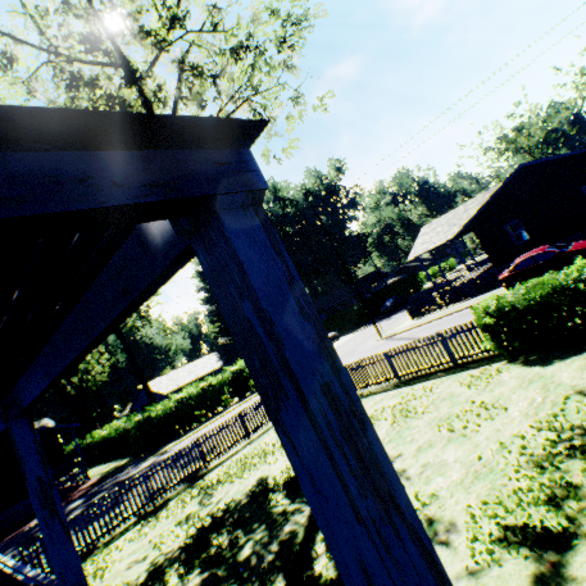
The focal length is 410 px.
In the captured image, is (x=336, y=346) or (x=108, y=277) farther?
(x=336, y=346)

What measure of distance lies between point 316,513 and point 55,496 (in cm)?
479

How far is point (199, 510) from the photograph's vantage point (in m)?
13.3

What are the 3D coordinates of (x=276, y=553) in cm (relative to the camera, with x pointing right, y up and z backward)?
(-35, -495, -849)

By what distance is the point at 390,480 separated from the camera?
5.04ft

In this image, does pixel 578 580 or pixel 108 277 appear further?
pixel 578 580

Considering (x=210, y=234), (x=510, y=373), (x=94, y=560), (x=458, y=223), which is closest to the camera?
(x=210, y=234)

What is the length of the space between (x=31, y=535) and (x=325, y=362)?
2876 cm

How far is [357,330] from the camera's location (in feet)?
172

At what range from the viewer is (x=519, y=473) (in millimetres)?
7156

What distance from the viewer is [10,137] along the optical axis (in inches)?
40.0

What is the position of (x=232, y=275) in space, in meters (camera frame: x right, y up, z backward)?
(-0.23, 0.07, -1.52)

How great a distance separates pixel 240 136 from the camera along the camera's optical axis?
1596 millimetres

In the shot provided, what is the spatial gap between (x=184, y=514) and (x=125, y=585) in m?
3.19

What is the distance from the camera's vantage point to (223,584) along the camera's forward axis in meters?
8.33

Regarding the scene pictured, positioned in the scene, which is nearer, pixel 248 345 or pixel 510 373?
pixel 248 345

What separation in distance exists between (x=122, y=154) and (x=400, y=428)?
11.8m

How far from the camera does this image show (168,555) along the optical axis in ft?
36.1

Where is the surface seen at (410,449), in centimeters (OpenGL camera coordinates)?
(271, -357, -1012)

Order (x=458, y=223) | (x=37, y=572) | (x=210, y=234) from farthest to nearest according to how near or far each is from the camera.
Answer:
1. (x=458, y=223)
2. (x=37, y=572)
3. (x=210, y=234)

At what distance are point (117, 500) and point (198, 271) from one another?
198 feet

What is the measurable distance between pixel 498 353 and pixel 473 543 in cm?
811

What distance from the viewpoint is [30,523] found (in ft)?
90.4
